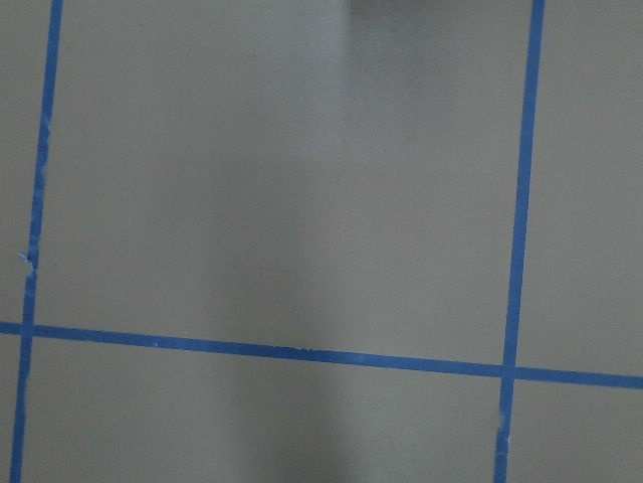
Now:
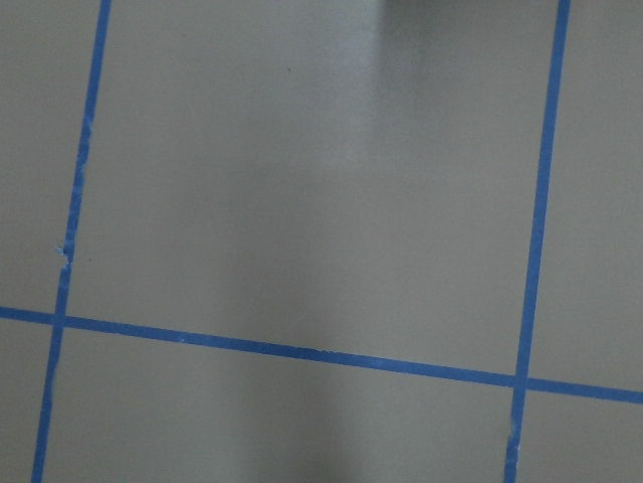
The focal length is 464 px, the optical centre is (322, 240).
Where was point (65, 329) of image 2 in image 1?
[34, 338]
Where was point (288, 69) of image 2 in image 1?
[253, 56]
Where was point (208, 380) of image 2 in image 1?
[185, 385]
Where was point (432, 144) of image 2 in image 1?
[408, 128]
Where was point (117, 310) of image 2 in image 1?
[87, 316]
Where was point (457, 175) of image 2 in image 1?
[435, 160]
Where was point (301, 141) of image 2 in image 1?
[271, 131]
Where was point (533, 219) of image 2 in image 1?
[516, 203]
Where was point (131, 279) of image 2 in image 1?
[99, 283]
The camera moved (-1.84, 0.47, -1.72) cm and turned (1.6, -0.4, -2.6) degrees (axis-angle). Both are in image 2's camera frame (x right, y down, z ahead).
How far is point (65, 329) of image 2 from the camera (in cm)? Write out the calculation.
Match in image 1: (34, 338)
Lens distortion: small
With the camera's turn undone = (34, 338) rotated by (-1.6, 0.4, 2.6) degrees = (32, 338)
Parallax in x = 32 − 65 = -33 px
Pixels from centre = 32 − 322 = -290 px
Depth = (focal length × move right − pixels from centre × move ahead) / parallax = (464 × (-1.84) − (-290) × (-1.72)) / (-33) = (-853.76 − 498.8) / (-33) = -1352.56 / (-33) = 41.0 cm
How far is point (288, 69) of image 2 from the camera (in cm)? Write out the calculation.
Match in image 1: (253, 56)
Lens distortion: small
With the camera's turn undone = (253, 56) rotated by (-1.6, 0.4, 2.6) degrees = (265, 68)
Parallax in x = 265 − 288 = -23 px
Pixels from centre = 265 − 322 = -57 px
Depth = (focal length × move right − pixels from centre × move ahead) / parallax = (464 × (-1.84) − (-57) × (-1.72)) / (-23) = (-853.76 − 98.04) / (-23) = -951.8 / (-23) = 41.4 cm
